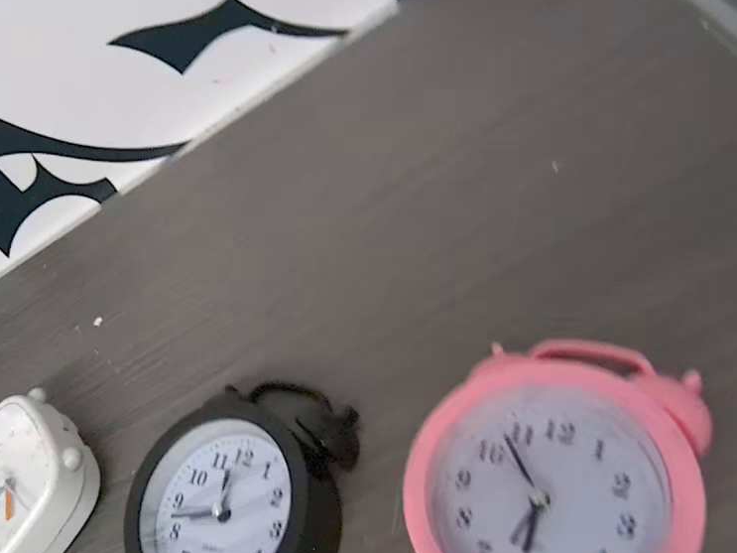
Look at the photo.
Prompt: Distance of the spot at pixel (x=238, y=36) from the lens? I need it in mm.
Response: 517

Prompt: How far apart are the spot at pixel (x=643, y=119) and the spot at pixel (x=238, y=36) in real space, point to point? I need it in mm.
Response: 286

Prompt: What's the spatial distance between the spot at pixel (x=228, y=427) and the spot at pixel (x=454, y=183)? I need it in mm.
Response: 187

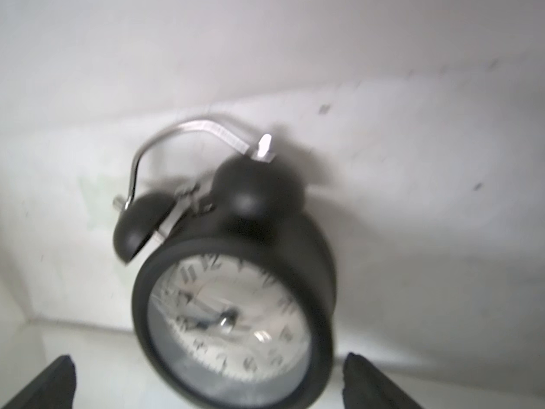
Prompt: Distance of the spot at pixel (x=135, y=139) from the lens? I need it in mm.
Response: 117

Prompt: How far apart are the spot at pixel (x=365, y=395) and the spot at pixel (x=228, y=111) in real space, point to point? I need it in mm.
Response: 95

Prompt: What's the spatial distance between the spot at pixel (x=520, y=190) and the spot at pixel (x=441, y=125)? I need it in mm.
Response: 36

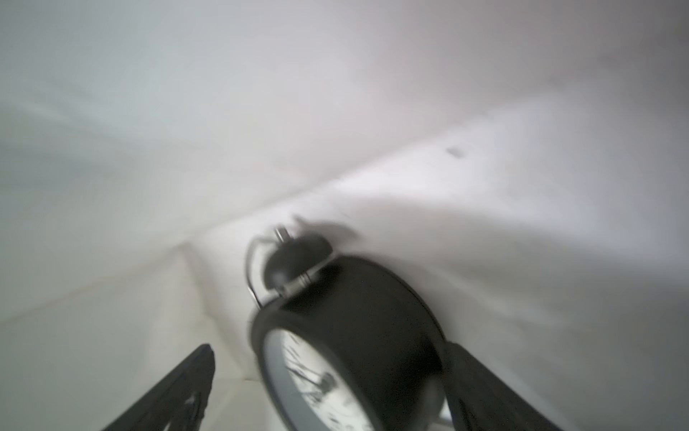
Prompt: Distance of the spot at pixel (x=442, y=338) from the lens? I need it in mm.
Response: 120

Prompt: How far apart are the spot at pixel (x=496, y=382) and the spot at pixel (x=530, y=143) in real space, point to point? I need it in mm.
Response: 70

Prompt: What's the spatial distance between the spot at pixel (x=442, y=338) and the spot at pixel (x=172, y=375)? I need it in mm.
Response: 114

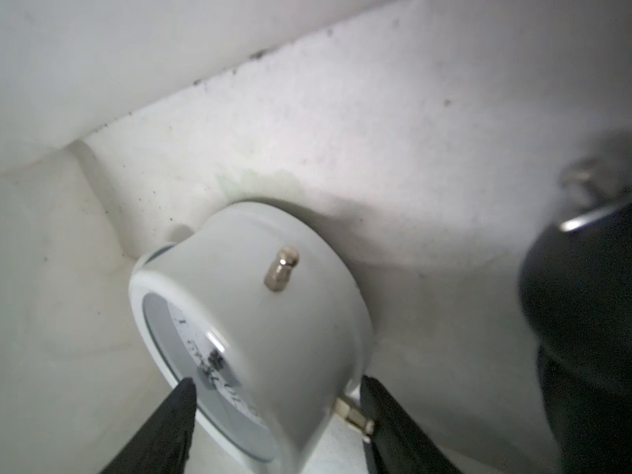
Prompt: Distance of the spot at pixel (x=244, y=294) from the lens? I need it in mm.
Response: 80

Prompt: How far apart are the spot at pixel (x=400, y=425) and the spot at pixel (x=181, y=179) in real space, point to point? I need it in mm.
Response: 109

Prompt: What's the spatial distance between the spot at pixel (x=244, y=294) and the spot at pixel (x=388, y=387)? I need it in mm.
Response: 81

